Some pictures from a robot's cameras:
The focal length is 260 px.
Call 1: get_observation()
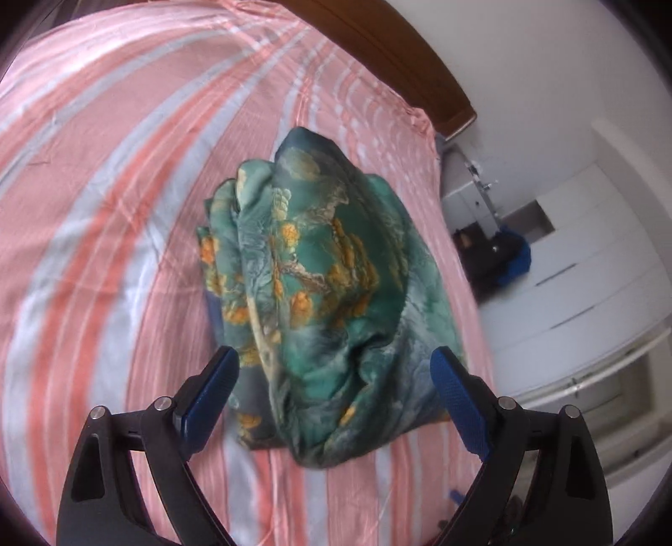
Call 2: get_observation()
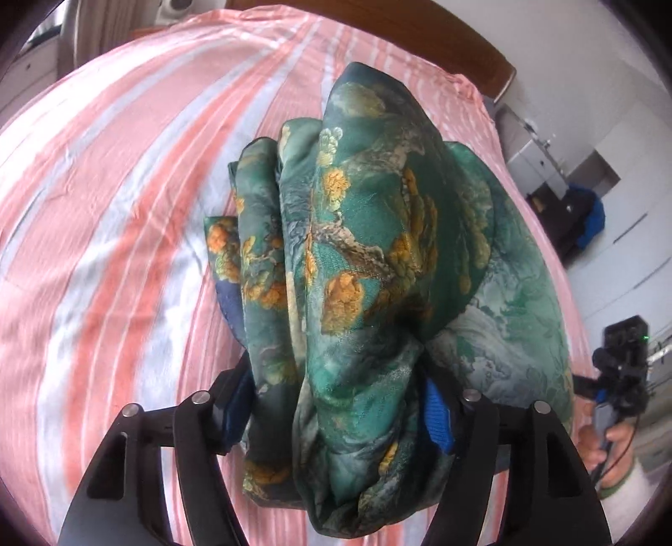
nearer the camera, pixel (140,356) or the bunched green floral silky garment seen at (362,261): bunched green floral silky garment seen at (362,261)
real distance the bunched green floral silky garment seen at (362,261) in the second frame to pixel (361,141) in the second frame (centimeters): 4.6
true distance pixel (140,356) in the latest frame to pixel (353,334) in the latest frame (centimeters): 15.3
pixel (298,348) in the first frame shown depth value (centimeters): 13.3
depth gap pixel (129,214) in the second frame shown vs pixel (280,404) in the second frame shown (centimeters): 7.5
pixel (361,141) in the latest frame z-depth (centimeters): 8.7
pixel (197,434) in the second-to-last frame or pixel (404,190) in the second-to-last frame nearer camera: pixel (197,434) in the second-to-last frame
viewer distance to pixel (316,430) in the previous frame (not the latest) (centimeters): 12.8
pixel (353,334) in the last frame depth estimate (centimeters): 7.8
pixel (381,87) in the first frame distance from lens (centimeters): 116.5
